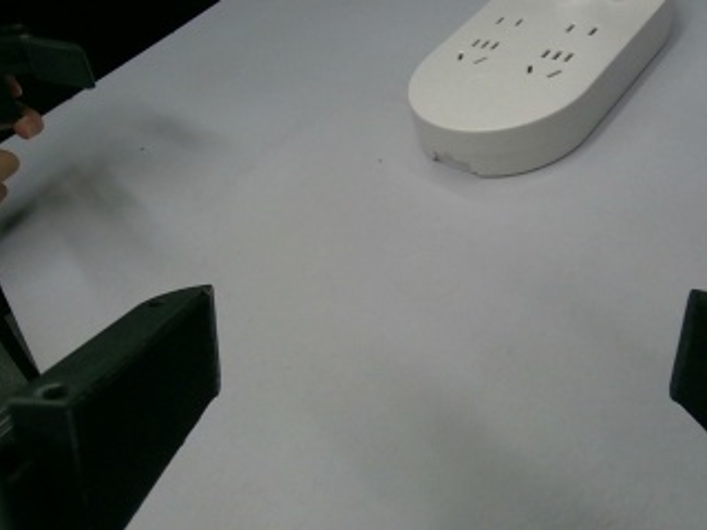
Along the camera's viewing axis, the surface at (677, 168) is 20.4 cm out.
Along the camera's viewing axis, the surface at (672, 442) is 14.4 cm out.
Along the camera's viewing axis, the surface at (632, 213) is 19.8 cm out.
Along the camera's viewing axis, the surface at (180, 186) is 34.1 cm out.
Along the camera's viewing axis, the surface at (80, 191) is 38.7 cm out.
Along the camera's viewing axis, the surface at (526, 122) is 21.2 cm out.
